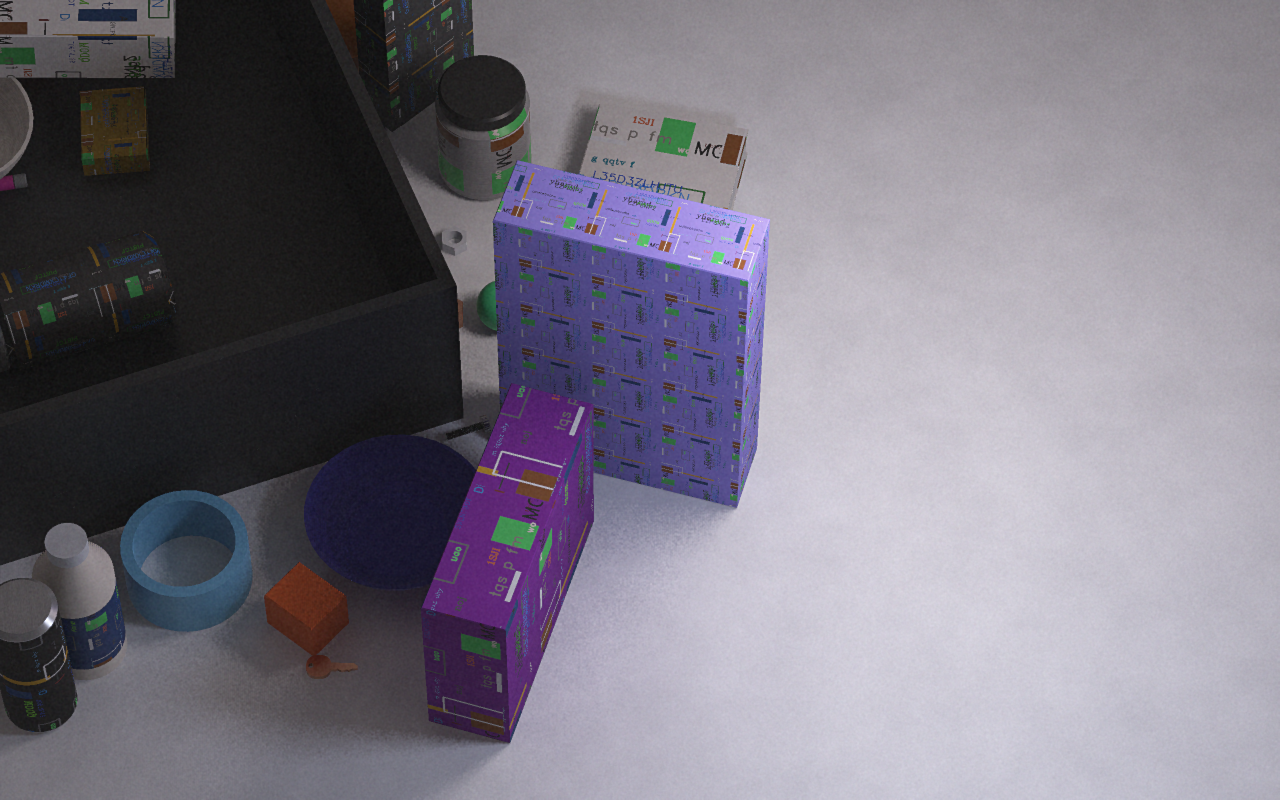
<question>How far into the scene is the surface at (518,759), counting from the camera (feet)?</question>
<answer>9.3</answer>
<question>What's the distance from my viewpoint to the surface at (189,262) (feet)?</question>
<answer>10.1</answer>
<question>Please report the distance between the lens and the box at (509,563). Use feet.</question>
<answer>9.0</answer>
<question>Say the depth of the surface at (267,620). Use feet.</question>
<answer>9.5</answer>
